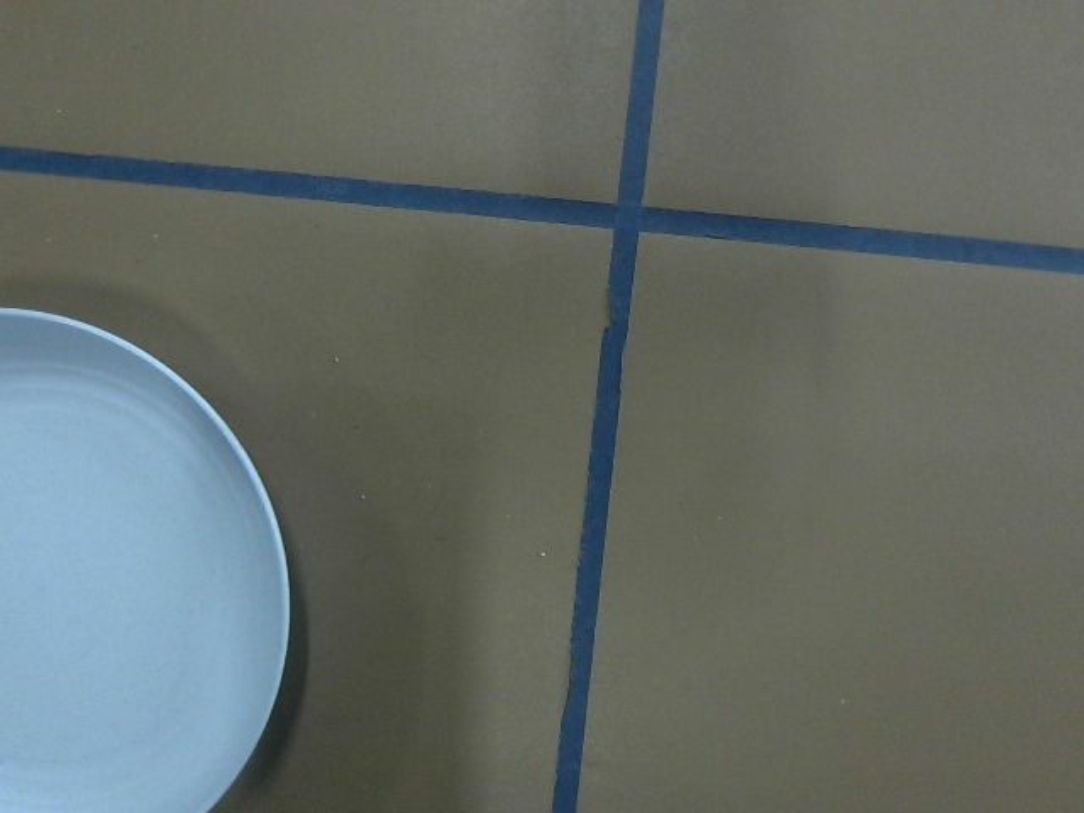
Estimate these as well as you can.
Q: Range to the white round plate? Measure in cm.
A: 32.5 cm.
